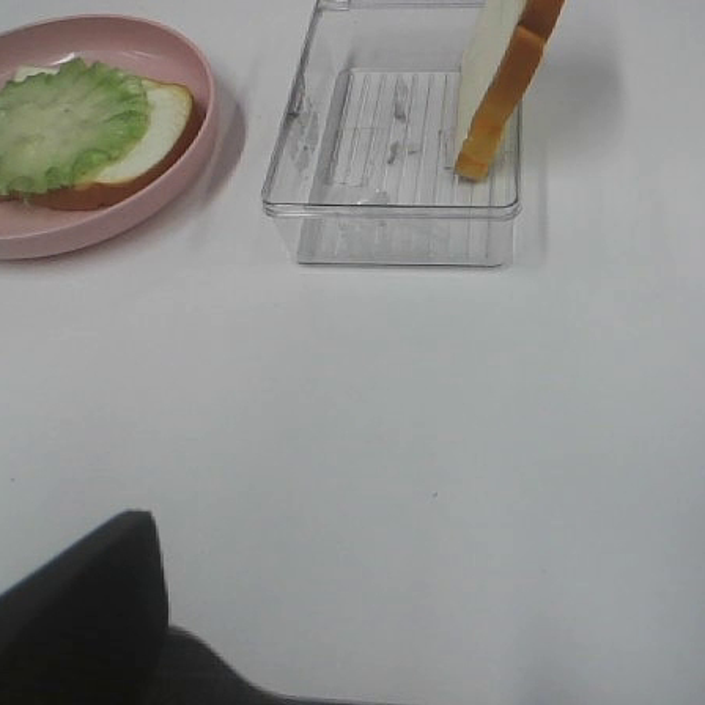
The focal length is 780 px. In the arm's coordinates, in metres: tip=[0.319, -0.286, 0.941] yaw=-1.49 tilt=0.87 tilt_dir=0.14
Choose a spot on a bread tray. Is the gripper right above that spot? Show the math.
Bread tray: at (389, 219)
Where the gripper would land: (456, 692)
Error right in the picture ≈ -0.030 m
Error up in the picture ≈ 0.216 m
Picture right, in the arm's axes = (cos(yaw), sin(yaw)) = (cos(-1.49), sin(-1.49)) = (0.081, -0.997)
Picture up, in the arm's axes = (-sin(yaw), cos(yaw)) = (0.997, 0.081)
Move = error right · picture right + error up · picture up = -0.030 · (0.081, -0.997) + 0.216 · (0.997, 0.081) = (0.213, 0.047) m
Target = tip + move = (0.319, -0.286) + (0.213, 0.047) = (0.532, -0.239) m
Distance to move = √(0.213² + 0.047²) = 0.218 m
Lined up (within 0.02 m)? 0.218 ≥ 0.02, so no
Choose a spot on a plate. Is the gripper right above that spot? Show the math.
Plate: at (172, 188)
Where the gripper would land: (456, 692)
Error right in the picture ≈ -0.156 m
Error up in the picture ≈ 0.264 m
Picture right, in the arm's axes = (cos(yaw), sin(yaw)) = (cos(-1.49), sin(-1.49)) = (0.081, -0.997)
Picture up, in the arm's axes = (-sin(yaw), cos(yaw)) = (0.997, 0.081)
Move = error right · picture right + error up · picture up = -0.156 · (0.081, -0.997) + 0.264 · (0.997, 0.081) = (0.251, 0.177) m
Target = tip + move = (0.319, -0.286) + (0.251, 0.177) = (0.570, -0.109) m
Distance to move = √(0.251² + 0.177²) = 0.307 m
Lined up (within 0.02 m)? 0.307 ≥ 0.02, so no
